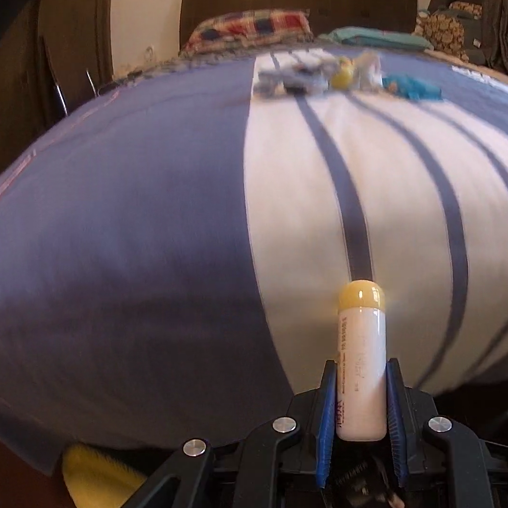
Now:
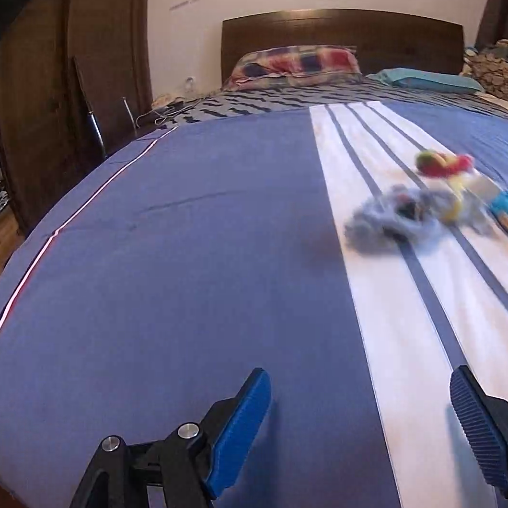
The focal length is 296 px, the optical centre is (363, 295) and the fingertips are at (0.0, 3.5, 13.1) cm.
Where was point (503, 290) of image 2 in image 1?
[373, 108]
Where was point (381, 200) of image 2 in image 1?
[281, 67]
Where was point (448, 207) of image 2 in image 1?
[335, 72]
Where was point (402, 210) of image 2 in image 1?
[295, 71]
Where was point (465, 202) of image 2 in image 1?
[354, 73]
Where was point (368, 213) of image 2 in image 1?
[268, 72]
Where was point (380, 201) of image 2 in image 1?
[280, 68]
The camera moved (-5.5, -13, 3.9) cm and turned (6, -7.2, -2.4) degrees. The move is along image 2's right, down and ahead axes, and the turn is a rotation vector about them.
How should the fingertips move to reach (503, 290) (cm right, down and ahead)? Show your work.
Same point in image 1: (373, 108)
Lens distortion: too large to triangulate
Depth ≈ 18.8 cm
Right of the camera ≈ 9.6 cm
Down from the camera ≈ -0.4 cm
Offset = (right, down, depth) − fingertips = (9.6, -0.4, 18.8) − (0.0, 3.5, 13.1) = (9.6, -3.9, 5.7) cm
Between the fingers? no
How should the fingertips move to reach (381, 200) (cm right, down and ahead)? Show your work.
Same point in image 1: (281, 67)
Lens distortion: too large to triangulate
Depth ≈ 20.9 cm
Right of the camera ≈ 1.3 cm
Down from the camera ≈ -7.0 cm
Offset = (right, down, depth) − fingertips = (1.3, -7.0, 20.9) − (0.0, 3.5, 13.1) = (1.3, -10.5, 7.8) cm
Between the fingers? no
